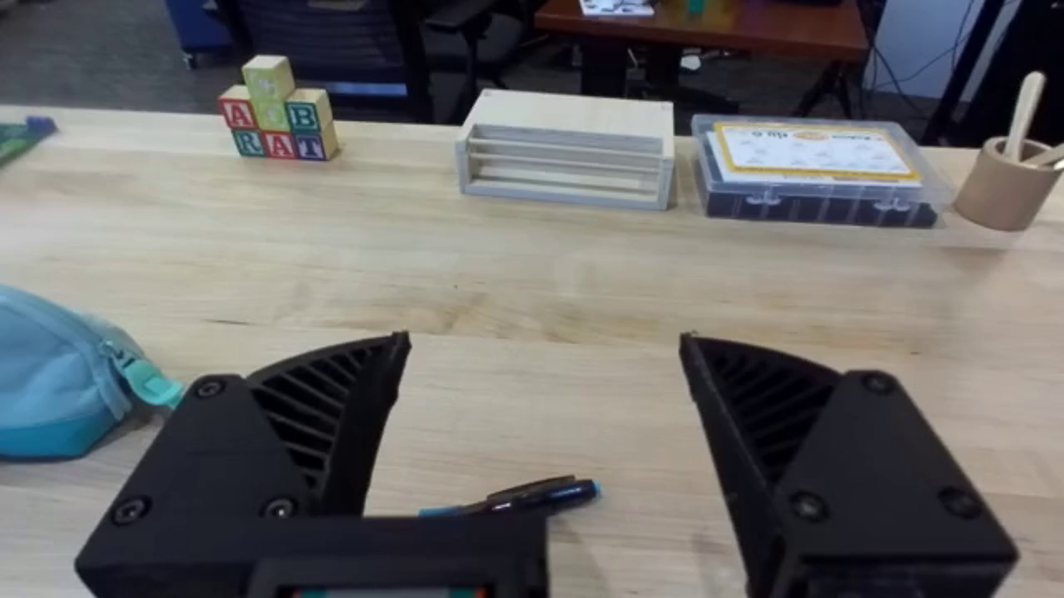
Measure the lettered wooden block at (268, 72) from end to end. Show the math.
Actual size ≈ 3.9 cm
Edges: (268, 55), (268, 100)
Size in the image = 100 - 55 = 45 px
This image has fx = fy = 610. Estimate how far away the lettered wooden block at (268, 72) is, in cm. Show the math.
Depth = focal length * actual size / size in the image = 610 * 3.9 / 45 = 52.9 cm
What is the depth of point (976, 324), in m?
0.420
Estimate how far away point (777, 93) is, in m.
2.960
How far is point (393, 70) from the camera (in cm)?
142.0
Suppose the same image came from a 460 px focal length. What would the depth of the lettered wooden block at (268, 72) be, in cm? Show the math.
Depth = focal length * actual size / size in the image = 460 * 3.9 / 45 = 39.9 cm
